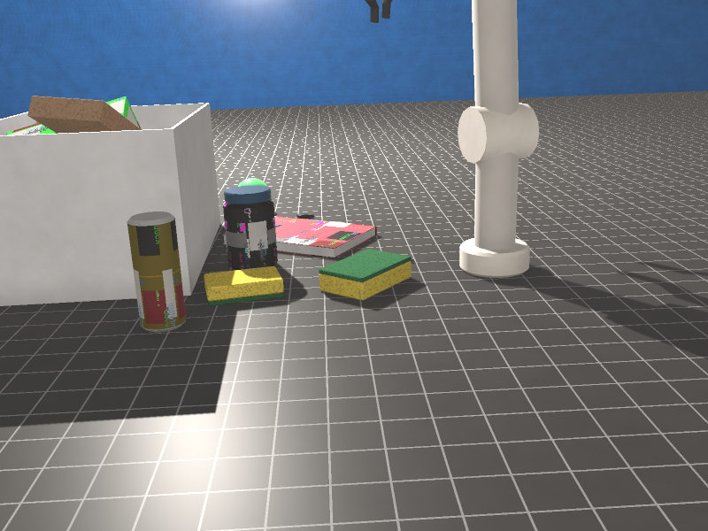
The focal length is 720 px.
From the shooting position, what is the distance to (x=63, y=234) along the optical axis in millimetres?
927

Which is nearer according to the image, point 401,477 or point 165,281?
point 401,477

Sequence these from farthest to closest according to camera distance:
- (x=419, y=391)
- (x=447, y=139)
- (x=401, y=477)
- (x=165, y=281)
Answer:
(x=447, y=139) > (x=165, y=281) > (x=419, y=391) > (x=401, y=477)

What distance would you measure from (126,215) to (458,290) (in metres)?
0.440

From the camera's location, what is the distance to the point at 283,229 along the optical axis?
1.219m

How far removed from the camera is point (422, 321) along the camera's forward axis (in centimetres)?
84.9

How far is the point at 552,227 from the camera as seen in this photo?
1.236 m

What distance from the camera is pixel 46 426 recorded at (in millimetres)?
642

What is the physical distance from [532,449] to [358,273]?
402 millimetres

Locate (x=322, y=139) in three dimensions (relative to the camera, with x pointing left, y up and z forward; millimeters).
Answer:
(106, 426, 2440)

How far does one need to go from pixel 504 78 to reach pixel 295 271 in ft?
1.290

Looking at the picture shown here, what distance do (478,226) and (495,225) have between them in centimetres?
2.6

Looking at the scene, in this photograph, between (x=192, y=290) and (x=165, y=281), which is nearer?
(x=165, y=281)

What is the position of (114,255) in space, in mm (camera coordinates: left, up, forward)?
(312, 13, 941)

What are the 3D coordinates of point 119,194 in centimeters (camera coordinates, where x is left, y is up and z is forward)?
(29.7, 9.0, 91.8)

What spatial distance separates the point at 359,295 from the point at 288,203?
60.7 cm

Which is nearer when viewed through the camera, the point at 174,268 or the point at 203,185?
the point at 174,268

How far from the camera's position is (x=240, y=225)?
1027mm

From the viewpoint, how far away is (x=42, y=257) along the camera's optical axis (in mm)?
934

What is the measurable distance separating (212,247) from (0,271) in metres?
0.342

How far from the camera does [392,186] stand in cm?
162.9

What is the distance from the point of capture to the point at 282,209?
1442 mm

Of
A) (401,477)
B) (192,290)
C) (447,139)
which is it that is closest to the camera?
(401,477)
